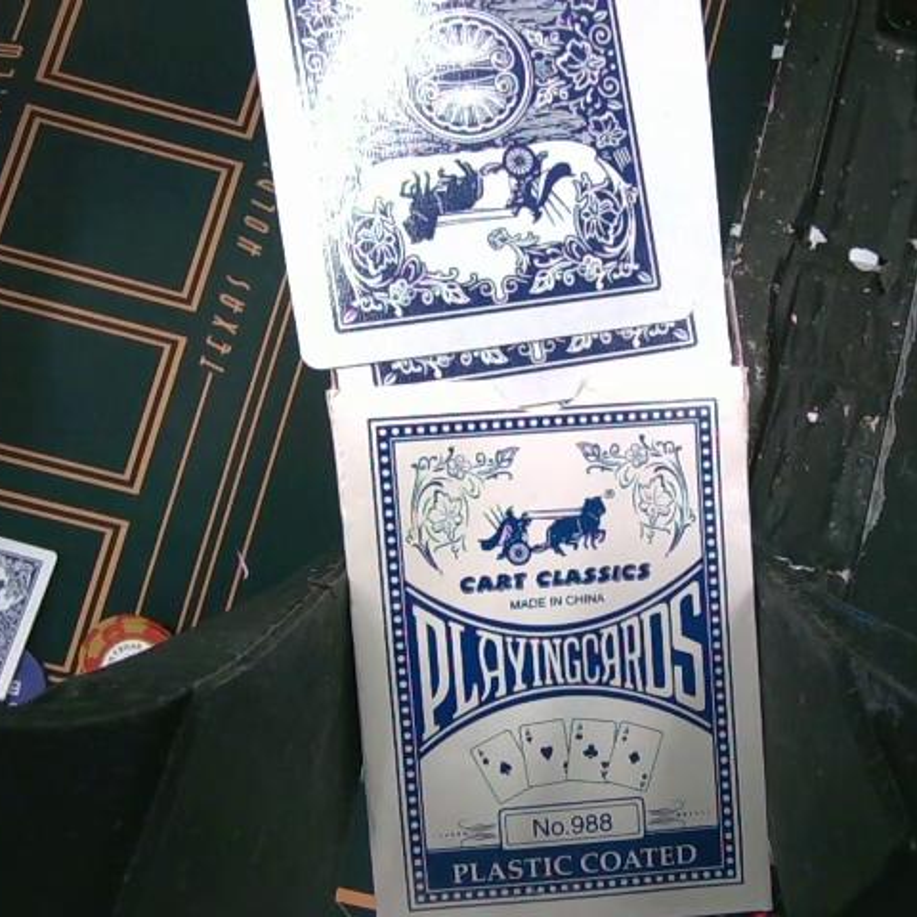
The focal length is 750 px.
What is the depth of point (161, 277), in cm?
36.2
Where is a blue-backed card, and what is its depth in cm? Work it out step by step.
Location: (495, 163)
Edges: (276, 185), (710, 150)
Apparent size = sqrt((710 - 276)**2 + (185 - 150)**2) = 435 px
Actual size ~ 6.9 cm
Distance = focal length * actual size / apparent size = 750 * 6.9 / 435 = 11.9 cm
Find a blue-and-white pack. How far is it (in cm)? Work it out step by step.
Location: (551, 554)
Edges: (358, 658), (752, 632)
Apparent size = sqrt((752 - 358)**2 + (658 - 632)**2) = 395 px
Actual size ~ 6.2 cm
Distance = focal length * actual size / apparent size = 750 * 6.2 / 395 = 11.8 cm
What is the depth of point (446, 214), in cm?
11.7
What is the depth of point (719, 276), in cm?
12.0
